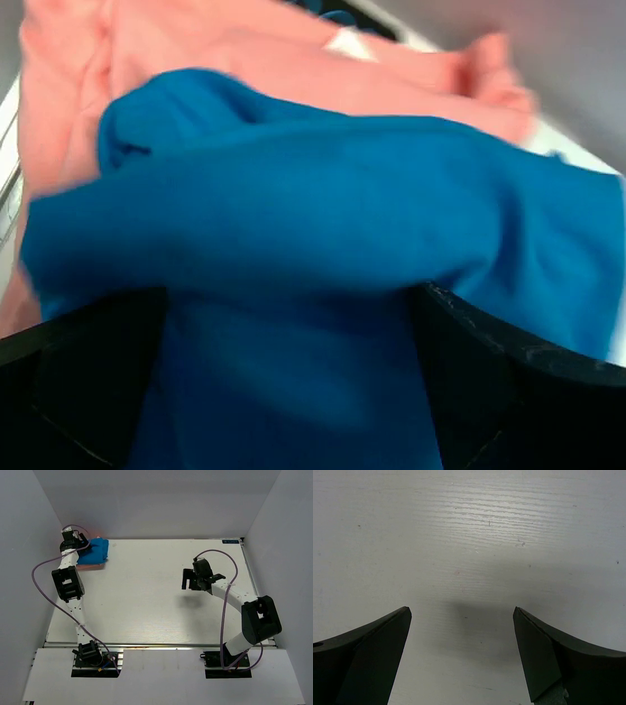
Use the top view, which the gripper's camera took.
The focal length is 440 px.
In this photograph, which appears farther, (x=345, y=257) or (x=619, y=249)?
(x=619, y=249)

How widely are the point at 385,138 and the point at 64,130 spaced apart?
4.41 inches

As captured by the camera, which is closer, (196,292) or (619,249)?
(196,292)

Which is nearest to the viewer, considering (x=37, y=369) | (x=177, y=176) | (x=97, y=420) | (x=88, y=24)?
(x=37, y=369)

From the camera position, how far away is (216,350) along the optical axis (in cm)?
13.3

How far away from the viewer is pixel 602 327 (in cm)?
15.9

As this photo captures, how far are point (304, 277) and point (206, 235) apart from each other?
0.031 meters

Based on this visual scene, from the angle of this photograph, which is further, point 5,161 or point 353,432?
point 5,161

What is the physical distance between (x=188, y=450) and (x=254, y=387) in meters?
0.026

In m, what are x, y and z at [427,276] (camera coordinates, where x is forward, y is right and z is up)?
(0.142, 0.036, -0.013)

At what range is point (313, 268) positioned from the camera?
130 millimetres

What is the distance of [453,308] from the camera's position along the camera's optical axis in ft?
0.367

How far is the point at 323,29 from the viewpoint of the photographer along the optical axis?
0.660ft

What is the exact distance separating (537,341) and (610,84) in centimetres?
17.6

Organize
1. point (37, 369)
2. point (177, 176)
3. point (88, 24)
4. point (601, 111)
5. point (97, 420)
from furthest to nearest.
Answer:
point (601, 111)
point (88, 24)
point (177, 176)
point (97, 420)
point (37, 369)

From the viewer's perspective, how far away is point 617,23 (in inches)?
6.96

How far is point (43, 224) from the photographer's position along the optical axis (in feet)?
0.365

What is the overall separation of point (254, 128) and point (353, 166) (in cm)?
3.4

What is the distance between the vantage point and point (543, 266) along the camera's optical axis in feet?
0.516

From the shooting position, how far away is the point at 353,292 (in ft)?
0.450

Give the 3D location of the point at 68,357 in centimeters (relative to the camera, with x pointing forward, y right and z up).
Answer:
(8.9, -5.0, -2.5)

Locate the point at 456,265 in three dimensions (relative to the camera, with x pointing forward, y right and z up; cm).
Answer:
(14.6, 4.7, -1.0)

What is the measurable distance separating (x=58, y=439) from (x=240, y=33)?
15.8cm
